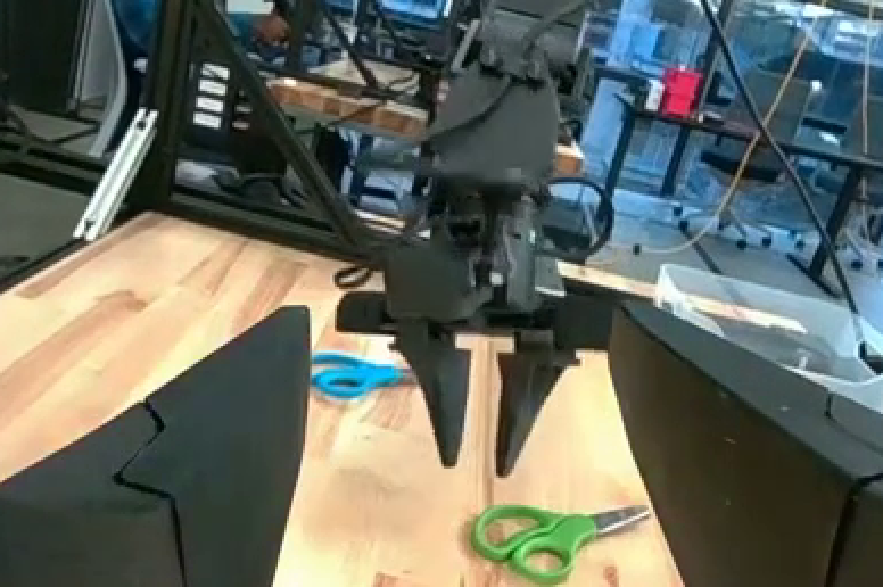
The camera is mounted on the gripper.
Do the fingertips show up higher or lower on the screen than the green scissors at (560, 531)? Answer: Higher
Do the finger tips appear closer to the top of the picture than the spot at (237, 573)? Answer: Yes
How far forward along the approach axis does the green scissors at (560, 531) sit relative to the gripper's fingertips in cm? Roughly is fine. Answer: About 24 centimetres
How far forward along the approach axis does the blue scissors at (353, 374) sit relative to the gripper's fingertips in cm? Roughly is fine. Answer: About 37 centimetres
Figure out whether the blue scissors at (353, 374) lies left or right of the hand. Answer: Left
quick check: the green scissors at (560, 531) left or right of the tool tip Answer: Right
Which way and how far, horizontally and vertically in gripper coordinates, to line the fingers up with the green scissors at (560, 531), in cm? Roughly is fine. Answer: Right 8 centimetres; down 27 centimetres
